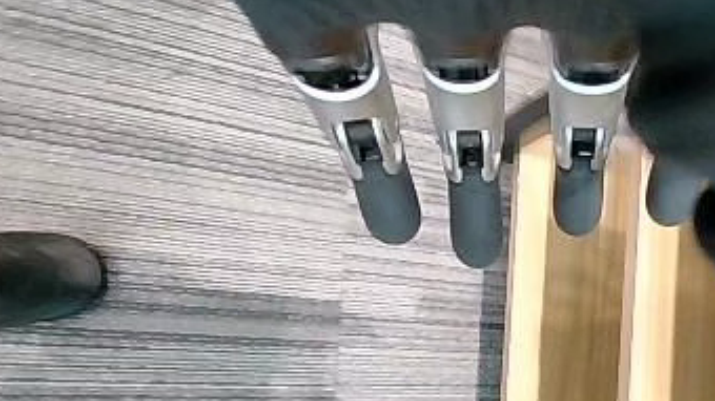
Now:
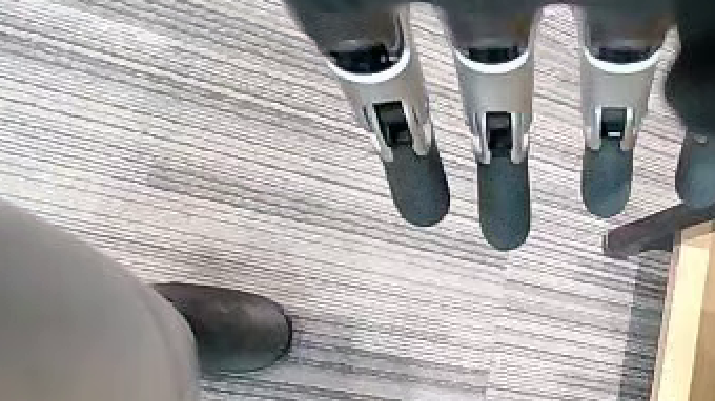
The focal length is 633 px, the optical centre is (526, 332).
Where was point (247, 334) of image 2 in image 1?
[53, 280]
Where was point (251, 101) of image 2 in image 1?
[28, 20]
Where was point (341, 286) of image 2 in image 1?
[160, 221]
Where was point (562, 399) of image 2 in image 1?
[423, 323]
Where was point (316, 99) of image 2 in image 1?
[101, 14]
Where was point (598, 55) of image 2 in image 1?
on the gripper
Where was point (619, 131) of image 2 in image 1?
on the gripper
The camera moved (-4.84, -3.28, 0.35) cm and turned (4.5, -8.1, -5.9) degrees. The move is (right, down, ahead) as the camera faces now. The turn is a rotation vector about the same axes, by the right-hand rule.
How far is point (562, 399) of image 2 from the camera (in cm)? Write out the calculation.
In image 1: (423, 323)
Lens distortion: small
With the camera's turn undone = (423, 323) rotated by (-4.5, 8.1, 5.9) degrees = (512, 367)
Shift in x = 512 - 562 = -50 px
Pixels from centre = 512 - 526 = -14 px
Depth = (focal length × move right - pixels from centre × move ahead) / shift = (633 × (-4.84) - (-14) × 0.35) / (-50) = (-3063.72 - (-4.9)) / (-50) = -3058.82 / (-50) = 61.2 cm
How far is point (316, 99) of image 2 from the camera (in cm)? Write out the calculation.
In image 1: (101, 14)
Lens distortion: small
With the camera's turn undone = (101, 14) rotated by (-4.5, 8.1, 5.9) degrees = (260, 62)
Shift in x = 260 - 316 = -56 px
Pixels from centre = 260 - 526 = -266 px
Depth = (focal length × move right - pixels from centre × move ahead) / shift = (633 × (-4.84) - (-266) × 0.35) / (-56) = (-3063.72 - (-93.1)) / (-56) = -2970.62 / (-56) = 53.0 cm
